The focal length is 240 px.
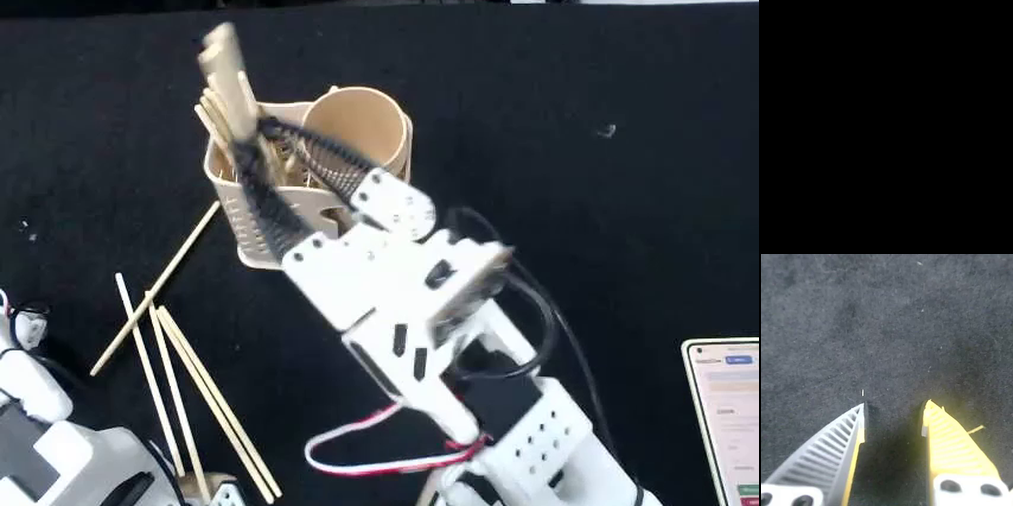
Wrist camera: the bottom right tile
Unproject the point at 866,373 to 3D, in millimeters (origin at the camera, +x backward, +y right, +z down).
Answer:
(-122, -11, -3)

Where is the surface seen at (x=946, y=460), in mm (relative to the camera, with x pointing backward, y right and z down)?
(-88, 22, 29)

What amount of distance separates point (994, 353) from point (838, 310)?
0.083 meters

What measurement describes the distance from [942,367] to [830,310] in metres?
0.062

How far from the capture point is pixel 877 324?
11.6 centimetres

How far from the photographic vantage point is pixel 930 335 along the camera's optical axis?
0.119 meters

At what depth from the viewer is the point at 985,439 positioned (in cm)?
13.8

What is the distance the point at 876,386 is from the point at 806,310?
0.049 metres

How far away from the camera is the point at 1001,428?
13.8cm

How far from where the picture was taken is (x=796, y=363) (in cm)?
11.5

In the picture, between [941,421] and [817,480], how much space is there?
2.23 inches

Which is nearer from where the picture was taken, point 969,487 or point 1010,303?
point 969,487

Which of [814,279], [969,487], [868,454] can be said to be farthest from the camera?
[868,454]

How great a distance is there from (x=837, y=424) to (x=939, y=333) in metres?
0.065

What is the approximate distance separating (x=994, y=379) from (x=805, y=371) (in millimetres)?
99

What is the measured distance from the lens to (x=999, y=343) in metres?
0.125

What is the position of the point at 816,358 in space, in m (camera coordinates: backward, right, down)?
(-0.115, -0.034, -0.010)

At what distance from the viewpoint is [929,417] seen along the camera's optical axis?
110 mm

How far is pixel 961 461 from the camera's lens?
0.087 m

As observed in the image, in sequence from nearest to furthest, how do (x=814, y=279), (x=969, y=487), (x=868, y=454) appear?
1. (x=969, y=487)
2. (x=814, y=279)
3. (x=868, y=454)

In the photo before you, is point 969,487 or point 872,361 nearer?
point 969,487

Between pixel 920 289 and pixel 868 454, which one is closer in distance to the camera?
pixel 920 289

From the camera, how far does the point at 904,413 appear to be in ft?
0.418
